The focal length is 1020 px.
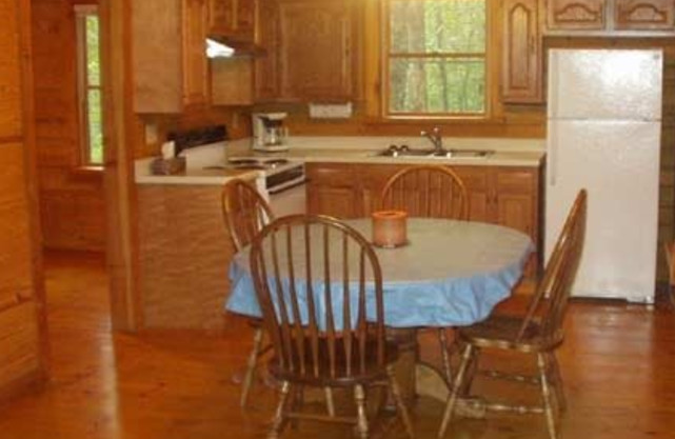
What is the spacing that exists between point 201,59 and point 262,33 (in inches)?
42.7

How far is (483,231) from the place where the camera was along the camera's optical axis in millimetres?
4171

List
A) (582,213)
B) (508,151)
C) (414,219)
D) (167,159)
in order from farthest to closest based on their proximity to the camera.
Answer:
(508,151), (167,159), (414,219), (582,213)

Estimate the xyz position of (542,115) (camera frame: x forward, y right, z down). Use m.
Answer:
(6.52, 1.31, -0.67)

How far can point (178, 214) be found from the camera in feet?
17.5

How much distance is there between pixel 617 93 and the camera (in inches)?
229

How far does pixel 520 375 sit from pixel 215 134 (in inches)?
106

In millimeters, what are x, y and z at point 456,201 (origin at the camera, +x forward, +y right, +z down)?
(5896, 686, -103)

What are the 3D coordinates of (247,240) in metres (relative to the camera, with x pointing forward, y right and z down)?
(4.36, -0.38, 0.09)

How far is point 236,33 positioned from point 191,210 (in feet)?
4.26

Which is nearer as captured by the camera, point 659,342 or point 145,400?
point 145,400

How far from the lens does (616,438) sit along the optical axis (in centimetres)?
380

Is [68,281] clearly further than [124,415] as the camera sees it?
Yes

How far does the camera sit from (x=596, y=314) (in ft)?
18.8

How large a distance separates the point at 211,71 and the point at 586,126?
7.36 feet

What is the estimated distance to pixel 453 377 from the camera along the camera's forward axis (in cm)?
423

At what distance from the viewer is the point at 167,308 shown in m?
5.44

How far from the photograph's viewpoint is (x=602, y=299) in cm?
601

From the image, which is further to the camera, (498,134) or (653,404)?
(498,134)

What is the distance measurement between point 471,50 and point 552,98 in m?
0.91

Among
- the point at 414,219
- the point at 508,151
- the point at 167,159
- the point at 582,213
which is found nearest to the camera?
the point at 582,213

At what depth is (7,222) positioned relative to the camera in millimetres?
4269

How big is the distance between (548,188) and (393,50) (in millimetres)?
1482
